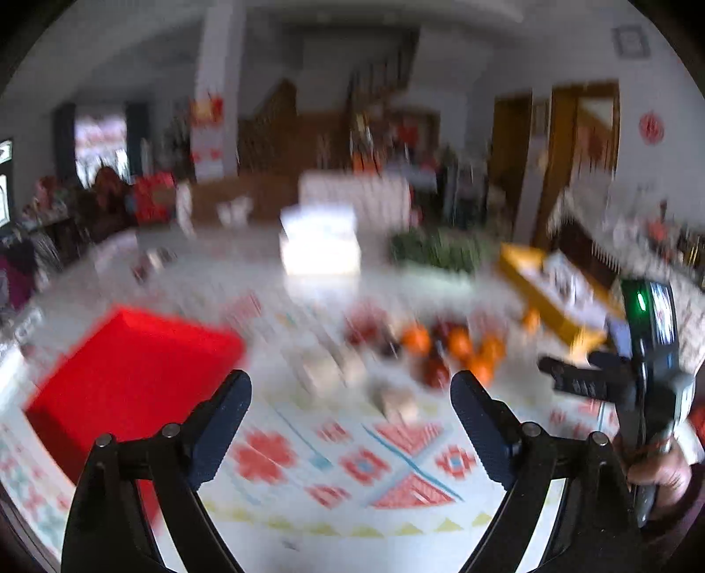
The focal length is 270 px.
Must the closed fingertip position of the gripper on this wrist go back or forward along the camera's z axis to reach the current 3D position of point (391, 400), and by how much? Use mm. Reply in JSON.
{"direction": "forward", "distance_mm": 95}

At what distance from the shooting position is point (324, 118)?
367.1 centimetres

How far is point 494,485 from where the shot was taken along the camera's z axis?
0.532ft

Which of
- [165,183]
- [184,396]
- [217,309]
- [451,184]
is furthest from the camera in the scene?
[451,184]

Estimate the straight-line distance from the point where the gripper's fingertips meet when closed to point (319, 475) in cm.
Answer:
11.8

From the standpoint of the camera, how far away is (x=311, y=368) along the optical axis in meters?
0.238

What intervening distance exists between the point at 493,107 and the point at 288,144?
3155mm

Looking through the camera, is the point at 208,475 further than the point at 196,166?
No

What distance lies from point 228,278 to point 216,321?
0.426 ft

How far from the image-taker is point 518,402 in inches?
9.46

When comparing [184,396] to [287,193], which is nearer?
[184,396]

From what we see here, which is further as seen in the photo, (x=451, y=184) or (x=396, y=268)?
(x=451, y=184)

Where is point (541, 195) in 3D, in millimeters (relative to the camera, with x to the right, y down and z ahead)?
(2003, -1078, 2202)

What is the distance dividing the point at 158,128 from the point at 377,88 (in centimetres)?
456.8

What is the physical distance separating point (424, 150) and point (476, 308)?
2.788 m

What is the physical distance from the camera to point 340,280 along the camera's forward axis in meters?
0.454

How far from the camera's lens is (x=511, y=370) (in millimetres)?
283

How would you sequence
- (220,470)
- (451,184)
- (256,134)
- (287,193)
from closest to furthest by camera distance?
(220,470), (287,193), (256,134), (451,184)

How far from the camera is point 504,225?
2.940m

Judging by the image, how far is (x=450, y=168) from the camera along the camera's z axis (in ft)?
11.626

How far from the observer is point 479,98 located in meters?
3.213

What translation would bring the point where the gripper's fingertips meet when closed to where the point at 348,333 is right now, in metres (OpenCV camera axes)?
(-0.004, 0.011, 0.207)

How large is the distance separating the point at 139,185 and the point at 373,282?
2816 millimetres

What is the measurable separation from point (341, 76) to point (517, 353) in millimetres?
5112

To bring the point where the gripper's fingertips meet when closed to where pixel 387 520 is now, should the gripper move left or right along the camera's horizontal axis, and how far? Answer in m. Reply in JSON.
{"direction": "right", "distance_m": 0.027}

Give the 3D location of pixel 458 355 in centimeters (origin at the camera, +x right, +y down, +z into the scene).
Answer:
(12.6, 6.9, 29.7)

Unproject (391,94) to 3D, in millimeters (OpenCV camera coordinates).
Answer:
(695, -3500, 3685)
